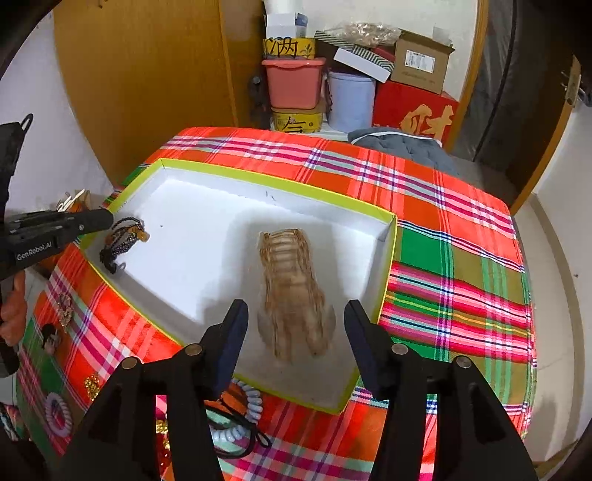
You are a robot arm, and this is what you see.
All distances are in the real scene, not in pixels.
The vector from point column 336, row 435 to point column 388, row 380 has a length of 93 mm.
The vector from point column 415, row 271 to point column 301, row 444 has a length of 164 mm.
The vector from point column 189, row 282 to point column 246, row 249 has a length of 57 mm.
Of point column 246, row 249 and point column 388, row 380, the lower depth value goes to point column 388, row 380.
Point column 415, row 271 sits 179 mm from the camera.
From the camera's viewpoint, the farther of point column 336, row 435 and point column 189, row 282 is point column 189, row 282.
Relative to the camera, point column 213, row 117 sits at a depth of 595 mm.
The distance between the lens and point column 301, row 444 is 107 mm.
